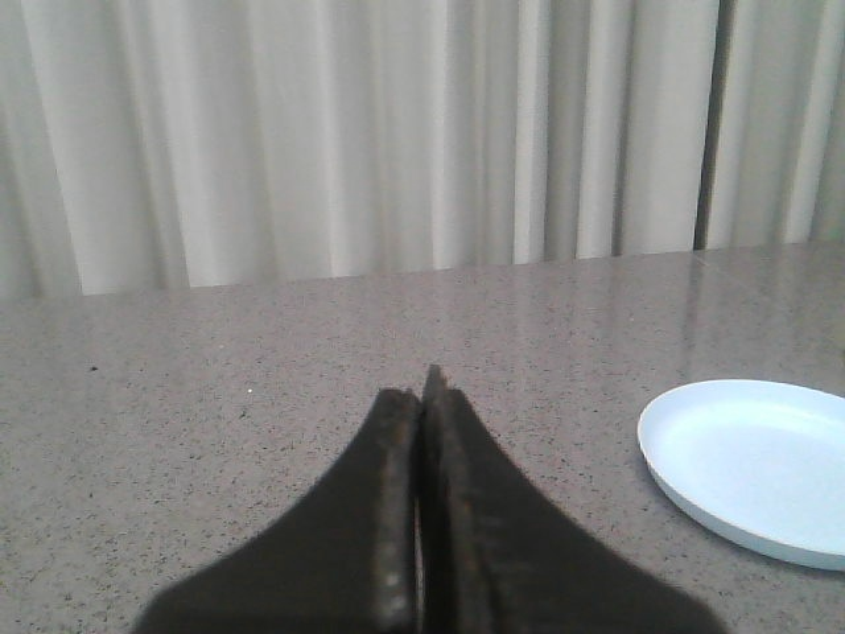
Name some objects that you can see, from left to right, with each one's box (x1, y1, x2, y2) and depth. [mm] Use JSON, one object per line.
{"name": "white curtain", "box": [0, 0, 845, 297], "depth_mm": 769}
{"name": "white plate", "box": [638, 380, 845, 571], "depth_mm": 430}

